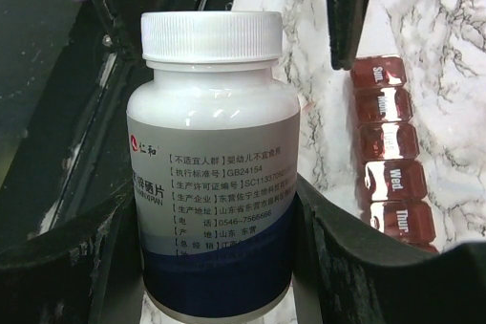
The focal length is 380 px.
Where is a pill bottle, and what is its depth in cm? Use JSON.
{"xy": [214, 124], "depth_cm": 8.8}
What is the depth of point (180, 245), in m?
0.10
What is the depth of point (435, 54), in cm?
31.1
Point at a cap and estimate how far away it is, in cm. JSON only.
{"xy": [207, 36], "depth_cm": 8.7}
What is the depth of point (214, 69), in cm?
8.9
